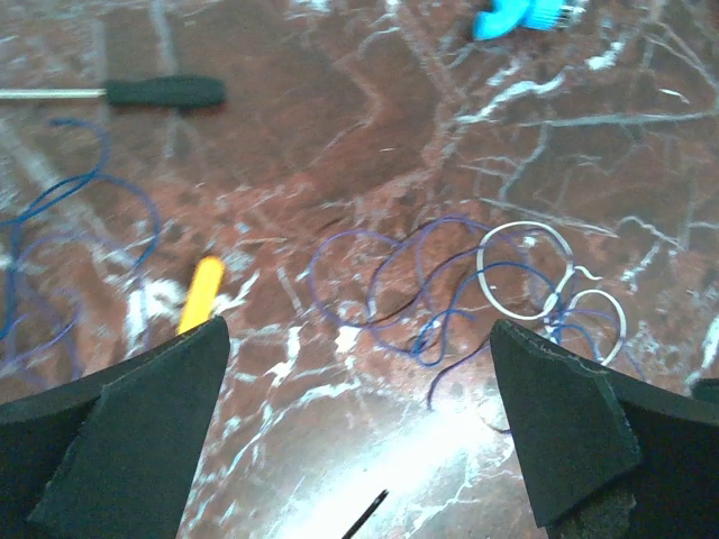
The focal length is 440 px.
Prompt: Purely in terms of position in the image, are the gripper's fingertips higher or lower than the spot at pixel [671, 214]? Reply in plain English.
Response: The gripper's fingertips are lower in the image.

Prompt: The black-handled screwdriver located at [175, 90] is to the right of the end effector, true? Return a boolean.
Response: False

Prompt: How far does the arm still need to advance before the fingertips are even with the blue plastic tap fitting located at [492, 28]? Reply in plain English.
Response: In the pointing direction, the distance still to close between the jaws and the blue plastic tap fitting located at [492, 28] is 11.2 inches.

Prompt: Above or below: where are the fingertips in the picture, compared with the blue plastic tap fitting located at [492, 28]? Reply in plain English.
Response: The fingertips appear below the blue plastic tap fitting located at [492, 28] in the picture.

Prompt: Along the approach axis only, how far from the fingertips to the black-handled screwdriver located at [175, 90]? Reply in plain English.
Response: The approach depth from the fingertips to the black-handled screwdriver located at [175, 90] is about 7.3 inches.

